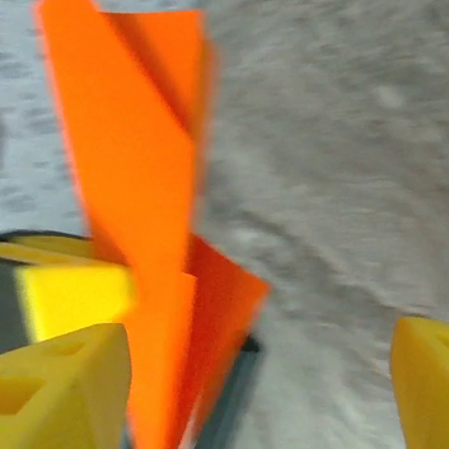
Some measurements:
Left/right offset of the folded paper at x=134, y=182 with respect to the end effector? left 47 mm
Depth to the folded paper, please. 188 mm
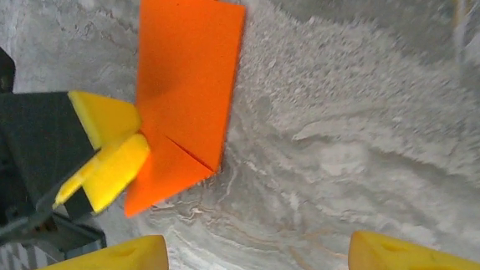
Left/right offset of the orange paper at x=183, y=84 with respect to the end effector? left 47 mm
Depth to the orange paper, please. 214 mm
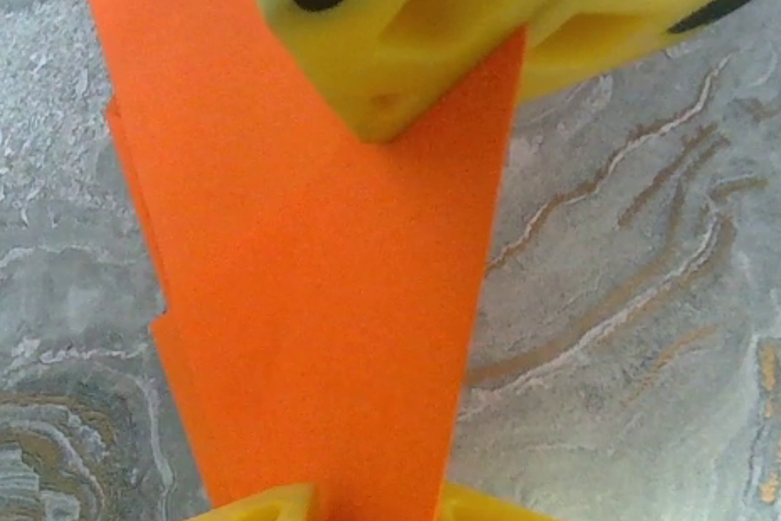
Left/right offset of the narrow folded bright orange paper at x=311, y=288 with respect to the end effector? left 7 mm
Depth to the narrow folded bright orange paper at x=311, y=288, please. 92 mm
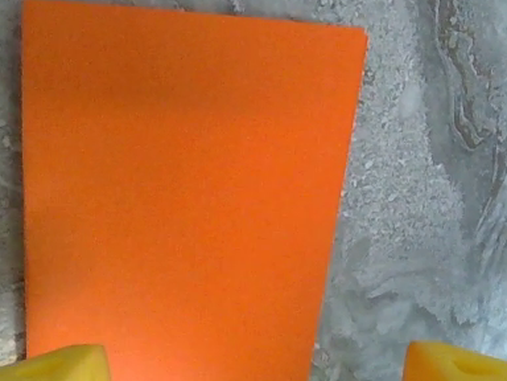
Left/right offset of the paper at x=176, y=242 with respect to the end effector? left 18 mm
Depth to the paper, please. 122 mm
